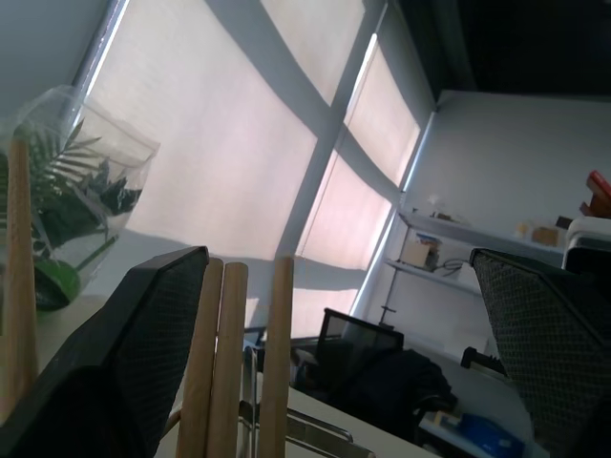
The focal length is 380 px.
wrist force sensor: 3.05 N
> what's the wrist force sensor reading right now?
the wrist force sensor reads 3.05 N.
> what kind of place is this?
an office or lab-like room
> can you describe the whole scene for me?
the view is tilted, with dark gripper fingers on both sides and several wooden sticks standing up between them. there's a clear plastic bag with green leaves in it on the left, and tall windows with pale blinds behind. further back there's a dark chair with something dark draped on it, plus wall shelves holding a few boxes.
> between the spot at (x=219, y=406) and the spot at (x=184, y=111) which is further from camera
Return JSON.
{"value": "spot at (x=184, y=111)"}
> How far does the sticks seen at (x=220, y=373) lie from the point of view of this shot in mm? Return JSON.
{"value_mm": 104}
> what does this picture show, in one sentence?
a gripper's-eye view of some upright wooden sticks in a room with big covered windows, a leafy green bundle in clear plastic and some shelves in the back.
